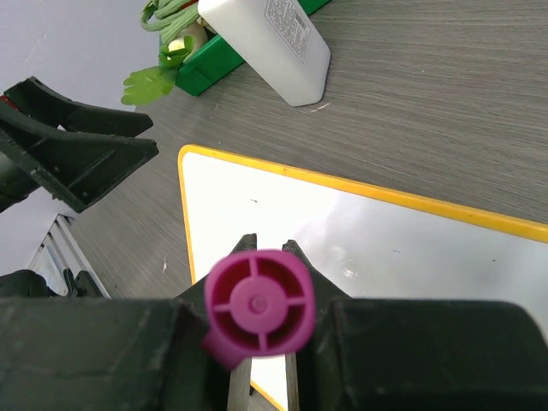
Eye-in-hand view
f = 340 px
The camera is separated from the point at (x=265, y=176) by 8.3 inches.
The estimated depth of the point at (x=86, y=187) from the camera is 11.2 inches.
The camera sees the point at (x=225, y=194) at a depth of 9.6 inches.
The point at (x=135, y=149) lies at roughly 11.4 inches from the camera.
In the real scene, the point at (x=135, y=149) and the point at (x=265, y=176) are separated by 5.6 inches, point to point.
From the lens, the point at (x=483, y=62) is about 11.6 inches away.
